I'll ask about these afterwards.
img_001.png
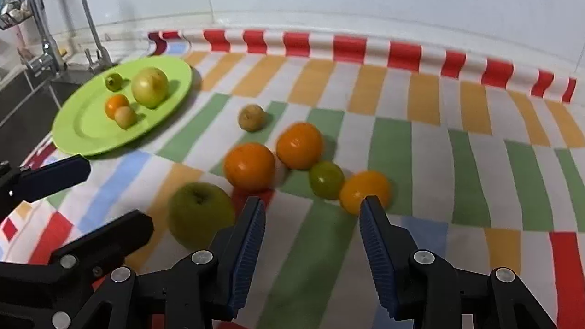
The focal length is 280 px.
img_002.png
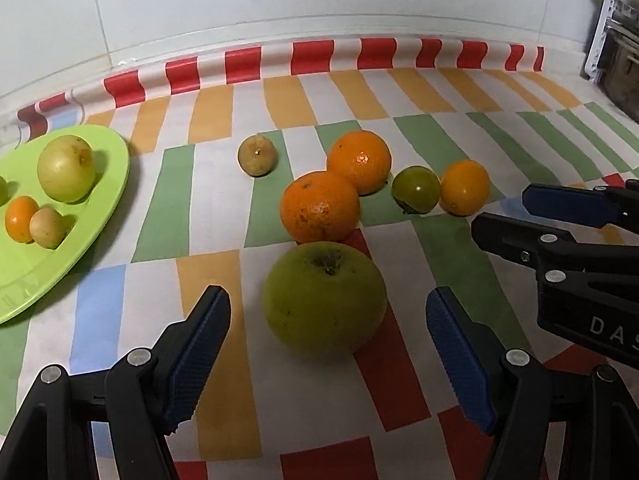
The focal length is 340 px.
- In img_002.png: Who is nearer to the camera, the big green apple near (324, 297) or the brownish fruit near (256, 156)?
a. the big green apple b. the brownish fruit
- a
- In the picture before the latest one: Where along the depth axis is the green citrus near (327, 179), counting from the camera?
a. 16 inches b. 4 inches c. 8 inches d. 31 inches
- c
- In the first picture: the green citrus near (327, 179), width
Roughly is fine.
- 1 inch
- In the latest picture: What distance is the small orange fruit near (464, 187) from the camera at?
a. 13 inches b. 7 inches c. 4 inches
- b
